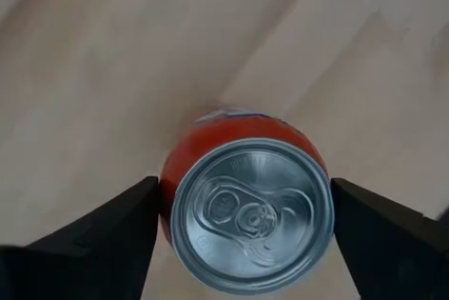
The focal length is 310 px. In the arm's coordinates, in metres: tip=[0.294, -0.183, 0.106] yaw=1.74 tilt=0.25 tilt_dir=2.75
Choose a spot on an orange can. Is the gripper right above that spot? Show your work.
Orange can: pixel (244, 210)
Going straight down, the gripper lands at: (251, 194)
Offset right in the image ≈ -0.004 m
Offset up in the image ≈ -0.001 m
Image right, in the arm's axes = (cos(yaw), sin(yaw)) = (cos(1.74), sin(1.74)) = (-0.168, 0.986)
Image up, in the arm's axes = (-sin(yaw), cos(yaw)) = (-0.986, -0.168)
Move = offset right × image right + offset up × image up = -0.004 × (-0.168, 0.986) + (-0.001) × (-0.986, -0.168) = (0.002, -0.004) m
New position = tip + move = (0.294, -0.183) + (0.002, -0.004) = (0.296, -0.187) m
Distance to move = √(0.002² + (-0.004)²) = 0.004 m
Lined up (within 0.02 m)? 0.004 < 0.02, so yes
